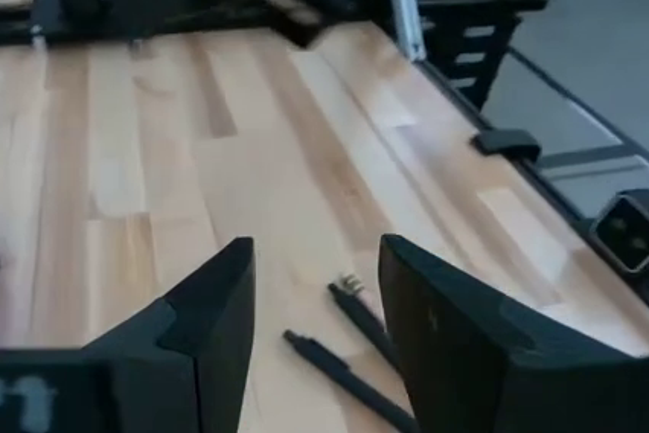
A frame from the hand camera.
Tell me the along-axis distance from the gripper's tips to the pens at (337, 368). 0.13 m
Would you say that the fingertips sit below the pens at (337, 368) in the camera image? No
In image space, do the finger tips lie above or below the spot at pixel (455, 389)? Above
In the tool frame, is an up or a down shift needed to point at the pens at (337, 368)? Down
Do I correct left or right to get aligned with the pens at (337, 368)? Right
